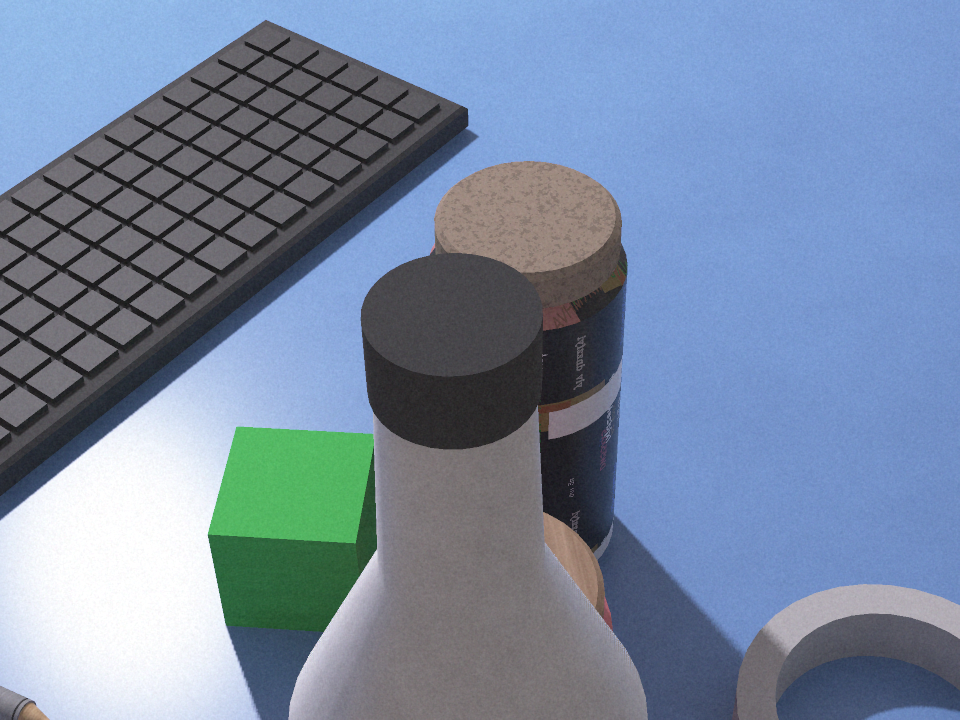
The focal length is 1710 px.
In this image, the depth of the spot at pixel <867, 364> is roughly 69.9 cm.
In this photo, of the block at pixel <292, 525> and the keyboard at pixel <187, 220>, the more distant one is the keyboard.
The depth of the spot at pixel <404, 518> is 29.9 cm.
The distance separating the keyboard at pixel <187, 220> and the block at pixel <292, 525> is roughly 21.6 cm.
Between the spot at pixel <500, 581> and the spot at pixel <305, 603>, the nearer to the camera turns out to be the spot at pixel <500, 581>.
